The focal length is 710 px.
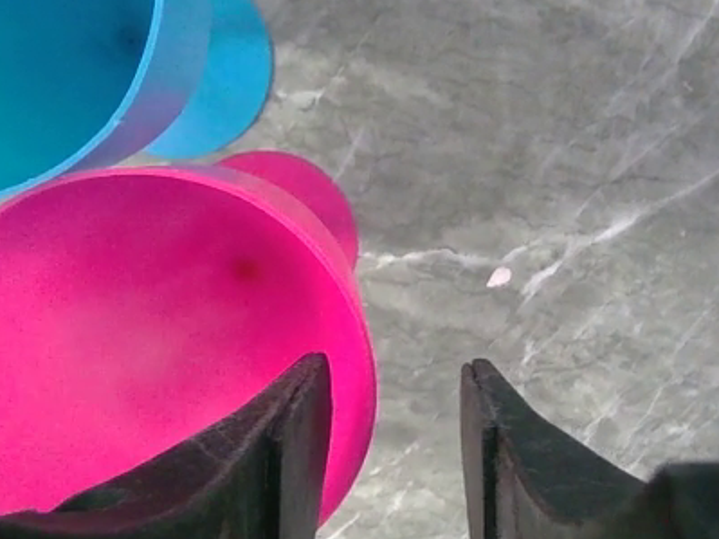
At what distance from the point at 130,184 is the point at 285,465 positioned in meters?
0.073

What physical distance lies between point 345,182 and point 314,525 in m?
0.178

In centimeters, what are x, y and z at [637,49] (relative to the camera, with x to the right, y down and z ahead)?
(11.2, -8.8, 27.7)

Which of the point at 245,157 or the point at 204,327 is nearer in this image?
the point at 204,327

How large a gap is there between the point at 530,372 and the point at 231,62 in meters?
0.177

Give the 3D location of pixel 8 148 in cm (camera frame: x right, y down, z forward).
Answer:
(-8.2, -2.8, 17.3)

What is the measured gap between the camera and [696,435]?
0.311 meters

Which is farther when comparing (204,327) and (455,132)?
(455,132)

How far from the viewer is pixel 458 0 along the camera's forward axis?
0.900 ft

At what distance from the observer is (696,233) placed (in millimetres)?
292

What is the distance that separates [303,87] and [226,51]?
0.032 metres

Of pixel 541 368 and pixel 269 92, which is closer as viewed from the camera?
pixel 269 92

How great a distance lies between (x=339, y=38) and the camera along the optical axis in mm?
278

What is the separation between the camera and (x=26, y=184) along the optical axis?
0.124 m

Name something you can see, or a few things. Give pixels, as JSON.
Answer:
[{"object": "upright pink wine glass", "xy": [139, 334]}]

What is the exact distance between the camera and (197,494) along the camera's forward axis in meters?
0.072

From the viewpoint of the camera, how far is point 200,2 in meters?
0.141

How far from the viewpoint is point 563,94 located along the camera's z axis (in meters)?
0.281
